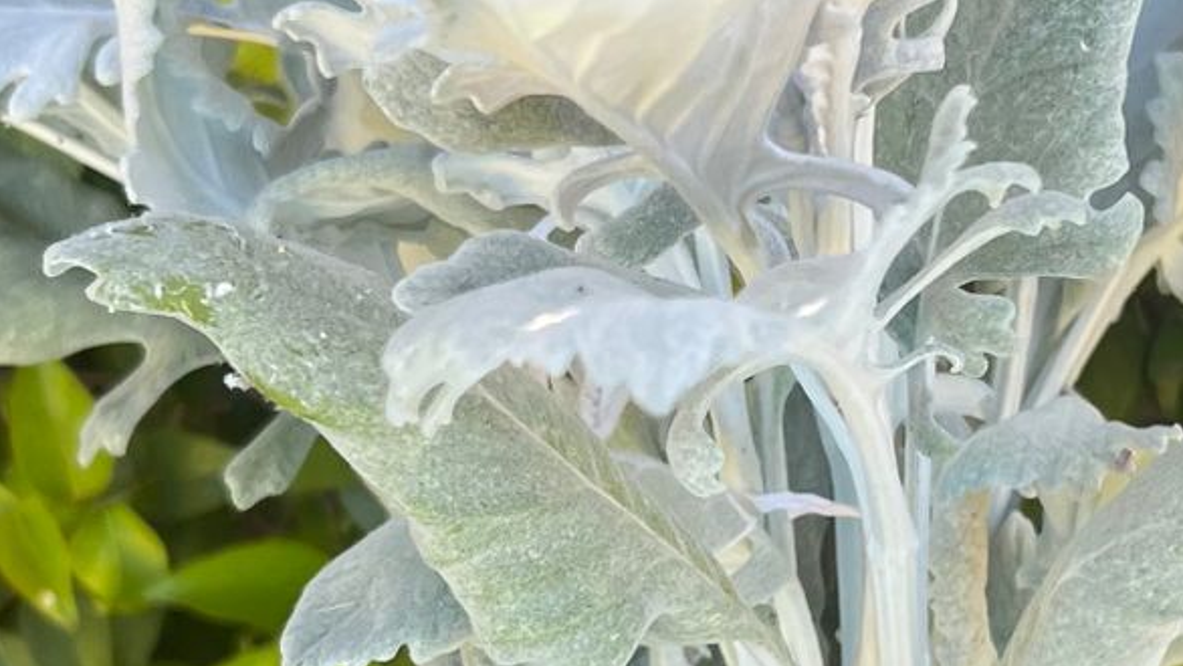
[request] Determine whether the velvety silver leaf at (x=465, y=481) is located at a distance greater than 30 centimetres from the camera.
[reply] Yep.
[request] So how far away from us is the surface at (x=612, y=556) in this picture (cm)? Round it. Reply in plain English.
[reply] The surface at (x=612, y=556) sits about 45 centimetres away.
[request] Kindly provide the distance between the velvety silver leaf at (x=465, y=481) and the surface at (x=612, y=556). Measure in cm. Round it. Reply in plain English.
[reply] I get 3 centimetres.
